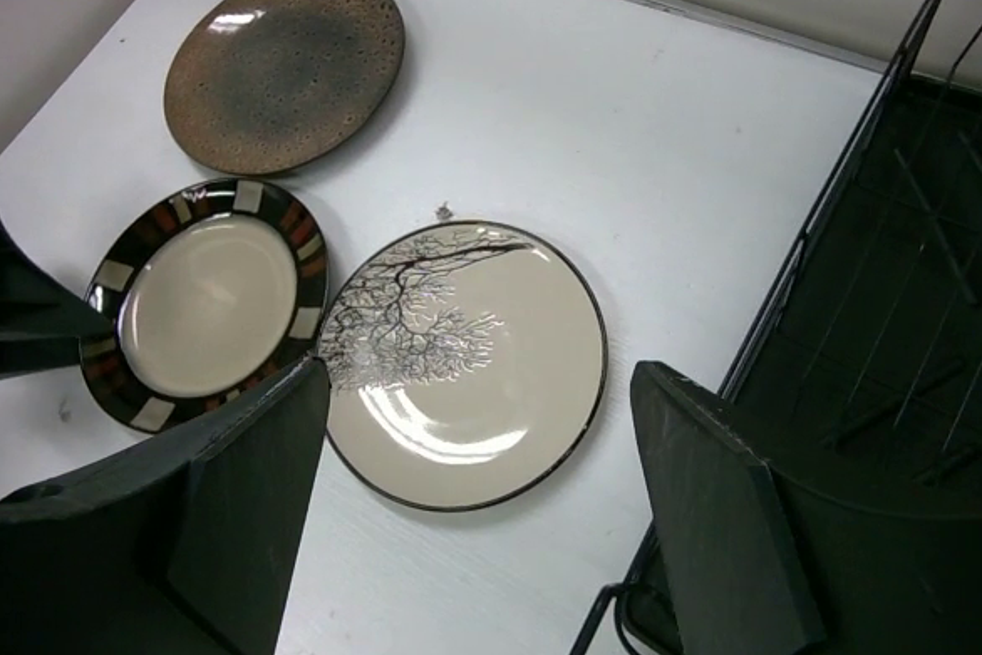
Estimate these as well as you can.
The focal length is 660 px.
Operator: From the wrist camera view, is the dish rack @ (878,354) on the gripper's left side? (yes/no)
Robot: No
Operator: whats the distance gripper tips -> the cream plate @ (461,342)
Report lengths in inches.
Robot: 13.4 inches
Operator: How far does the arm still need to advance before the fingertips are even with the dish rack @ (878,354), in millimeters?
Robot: 154 millimeters
